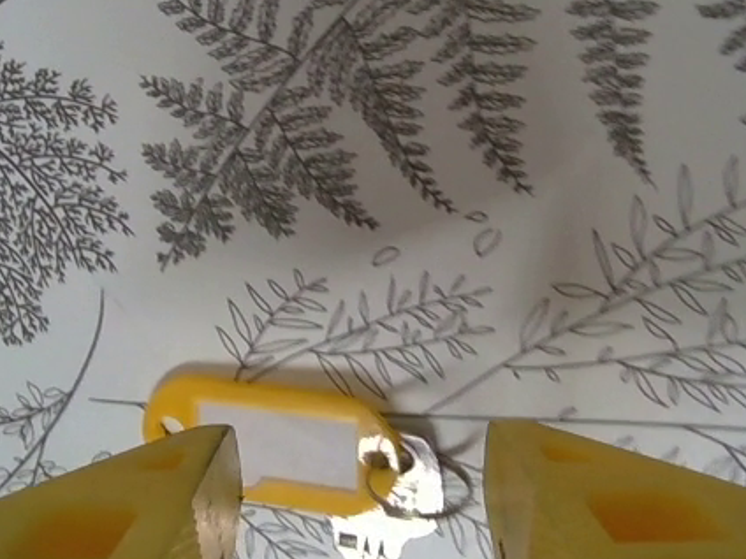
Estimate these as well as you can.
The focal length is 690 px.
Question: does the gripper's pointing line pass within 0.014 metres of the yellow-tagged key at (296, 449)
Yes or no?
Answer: no

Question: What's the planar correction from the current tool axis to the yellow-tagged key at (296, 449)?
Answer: left 1.1 centimetres; down 2.3 centimetres

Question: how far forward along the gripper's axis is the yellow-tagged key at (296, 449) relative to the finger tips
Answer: 2.4 centimetres

